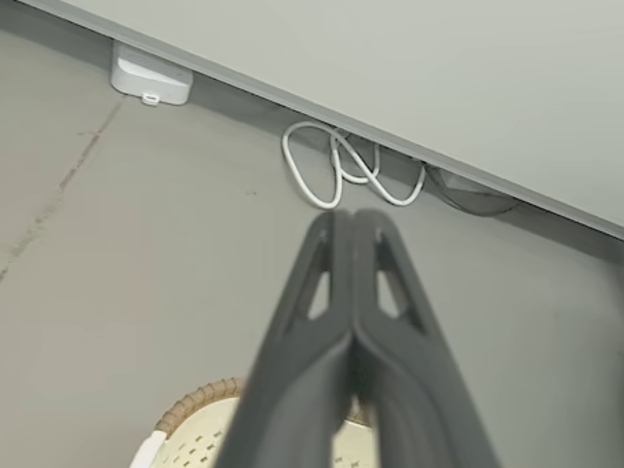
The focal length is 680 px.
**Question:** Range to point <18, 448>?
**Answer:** approx. 52.5 centimetres

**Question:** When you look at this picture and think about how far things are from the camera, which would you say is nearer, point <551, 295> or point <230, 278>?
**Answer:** point <230, 278>

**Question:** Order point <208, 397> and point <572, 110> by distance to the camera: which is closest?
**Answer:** point <208, 397>

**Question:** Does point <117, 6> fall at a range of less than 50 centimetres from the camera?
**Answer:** no

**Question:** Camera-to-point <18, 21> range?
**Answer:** approx. 84.4 centimetres

